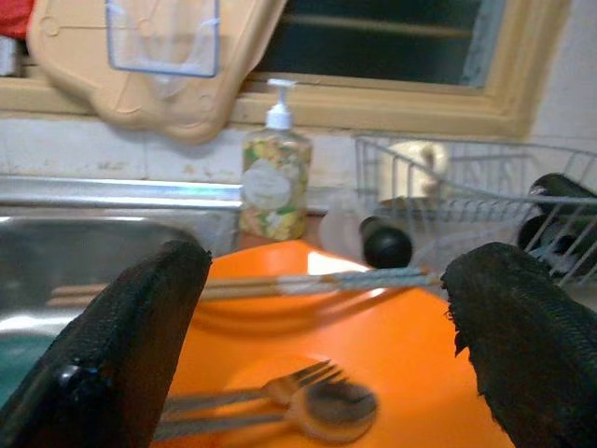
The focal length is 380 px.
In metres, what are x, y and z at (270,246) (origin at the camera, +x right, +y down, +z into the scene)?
(-0.019, 0.020, 0.280)

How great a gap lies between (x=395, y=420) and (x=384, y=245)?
161 millimetres

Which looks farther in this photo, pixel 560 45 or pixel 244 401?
pixel 560 45

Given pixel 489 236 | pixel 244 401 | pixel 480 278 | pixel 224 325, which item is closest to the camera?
pixel 480 278

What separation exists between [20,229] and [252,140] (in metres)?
0.314

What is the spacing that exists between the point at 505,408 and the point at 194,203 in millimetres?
494

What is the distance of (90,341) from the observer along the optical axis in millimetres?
61

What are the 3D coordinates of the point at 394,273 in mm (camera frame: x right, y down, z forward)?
(66, 36, 256)

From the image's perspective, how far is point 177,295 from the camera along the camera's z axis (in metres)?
0.084

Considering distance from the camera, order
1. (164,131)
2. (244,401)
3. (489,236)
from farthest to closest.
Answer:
1. (164,131)
2. (489,236)
3. (244,401)

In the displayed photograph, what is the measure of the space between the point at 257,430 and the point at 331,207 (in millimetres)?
356

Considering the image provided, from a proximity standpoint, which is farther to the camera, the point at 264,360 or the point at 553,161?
the point at 553,161

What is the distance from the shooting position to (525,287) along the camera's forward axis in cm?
7.3

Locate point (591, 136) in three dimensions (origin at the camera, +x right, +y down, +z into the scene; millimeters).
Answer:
(469, -132, 595)

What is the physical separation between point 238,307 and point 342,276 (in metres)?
0.072

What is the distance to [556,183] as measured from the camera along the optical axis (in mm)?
450

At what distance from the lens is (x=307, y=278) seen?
234 mm

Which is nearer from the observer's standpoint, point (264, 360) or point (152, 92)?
point (264, 360)

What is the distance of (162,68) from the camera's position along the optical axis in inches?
18.13

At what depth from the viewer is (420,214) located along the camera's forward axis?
17.81 inches

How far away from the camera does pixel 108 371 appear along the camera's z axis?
0.058 m

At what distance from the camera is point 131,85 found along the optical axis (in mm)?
499

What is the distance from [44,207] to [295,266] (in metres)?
0.414
